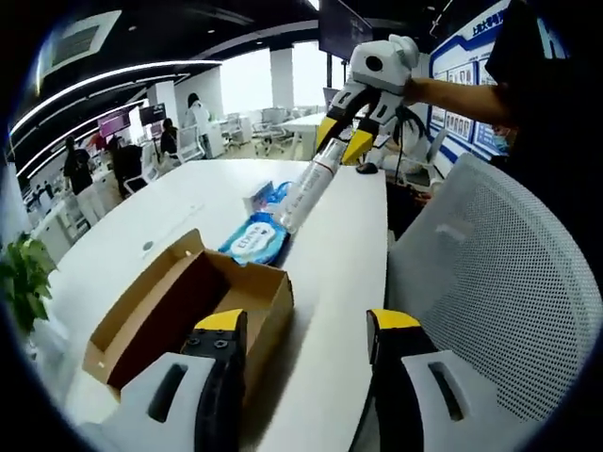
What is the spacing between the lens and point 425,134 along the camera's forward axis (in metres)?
1.55

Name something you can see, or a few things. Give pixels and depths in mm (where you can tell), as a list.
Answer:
- blue wipes pack (256,237): 397 mm
- white table (330,273): 365 mm
- grey mesh chair (490,282)
- tube (306,188): 207 mm

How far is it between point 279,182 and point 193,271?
501 millimetres

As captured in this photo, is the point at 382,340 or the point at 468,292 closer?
the point at 382,340

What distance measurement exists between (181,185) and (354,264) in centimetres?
82.1

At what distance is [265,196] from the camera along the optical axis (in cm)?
53.7

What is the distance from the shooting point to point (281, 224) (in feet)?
0.68

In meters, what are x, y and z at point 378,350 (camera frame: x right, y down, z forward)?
(0.032, 0.059, 0.074)

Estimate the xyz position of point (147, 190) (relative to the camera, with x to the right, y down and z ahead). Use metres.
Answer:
(-0.834, -0.174, 0.775)

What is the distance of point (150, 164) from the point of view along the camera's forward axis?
6.493ft

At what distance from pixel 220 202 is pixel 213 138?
3912mm

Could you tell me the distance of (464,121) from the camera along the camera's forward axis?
1784 millimetres

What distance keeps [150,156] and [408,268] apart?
3.00 m

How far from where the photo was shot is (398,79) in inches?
6.96

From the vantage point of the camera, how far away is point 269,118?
4.09 meters

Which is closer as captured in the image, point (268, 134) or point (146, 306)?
point (146, 306)

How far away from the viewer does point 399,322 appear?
0.09m
